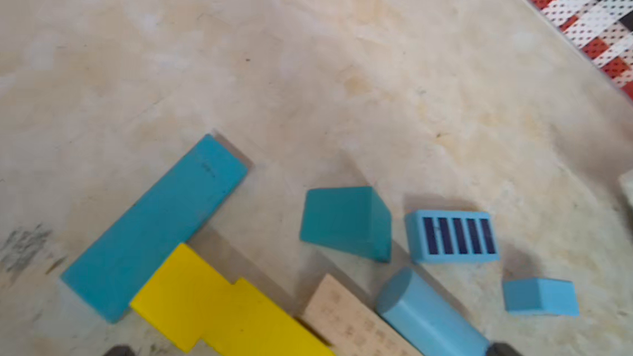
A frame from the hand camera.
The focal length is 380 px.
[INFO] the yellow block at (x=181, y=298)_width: 3.1 cm
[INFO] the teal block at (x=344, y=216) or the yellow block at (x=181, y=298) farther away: the teal block
